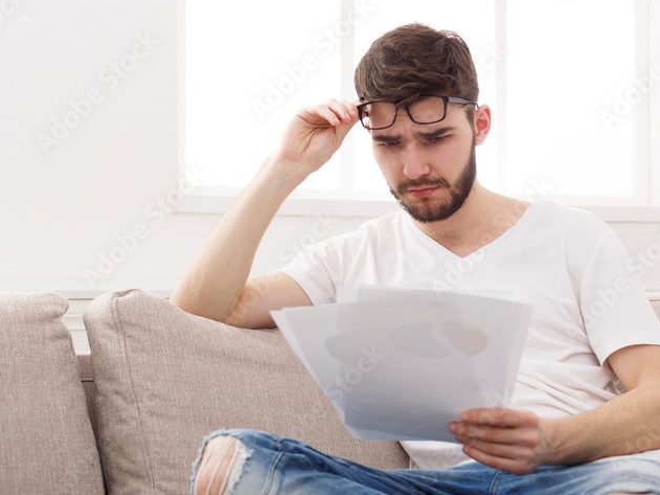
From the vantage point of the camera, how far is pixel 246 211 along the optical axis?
175 cm

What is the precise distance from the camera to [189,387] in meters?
1.59

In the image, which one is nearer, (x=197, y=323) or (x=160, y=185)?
(x=197, y=323)

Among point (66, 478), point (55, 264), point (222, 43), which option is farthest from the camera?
point (222, 43)

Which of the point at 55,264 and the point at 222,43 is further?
the point at 222,43

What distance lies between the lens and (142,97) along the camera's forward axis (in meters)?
2.59

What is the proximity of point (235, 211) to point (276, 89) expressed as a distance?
4.21 feet

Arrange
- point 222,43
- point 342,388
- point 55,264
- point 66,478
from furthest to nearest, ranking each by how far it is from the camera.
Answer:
point 222,43, point 55,264, point 66,478, point 342,388

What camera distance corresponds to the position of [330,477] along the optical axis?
1.34 metres

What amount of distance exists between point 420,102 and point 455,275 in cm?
29

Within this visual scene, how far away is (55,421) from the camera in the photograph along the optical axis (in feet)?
4.98

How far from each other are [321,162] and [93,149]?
3.04ft

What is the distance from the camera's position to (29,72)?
248cm

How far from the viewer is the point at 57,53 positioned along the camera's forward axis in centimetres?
250

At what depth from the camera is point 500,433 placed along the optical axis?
128 centimetres

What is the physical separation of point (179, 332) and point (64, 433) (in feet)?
0.78

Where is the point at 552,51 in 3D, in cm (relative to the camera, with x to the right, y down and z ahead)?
(74, -65, 335)

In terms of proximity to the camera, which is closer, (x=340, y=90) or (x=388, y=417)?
(x=388, y=417)

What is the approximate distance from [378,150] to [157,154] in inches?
41.5

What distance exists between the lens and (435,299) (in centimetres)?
113

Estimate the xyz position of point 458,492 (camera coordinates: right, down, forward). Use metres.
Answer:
(0.19, 0.35, 1.44)

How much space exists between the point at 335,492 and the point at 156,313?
47 cm

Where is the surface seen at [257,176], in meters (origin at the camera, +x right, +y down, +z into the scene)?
(-0.13, -0.13, 1.80)
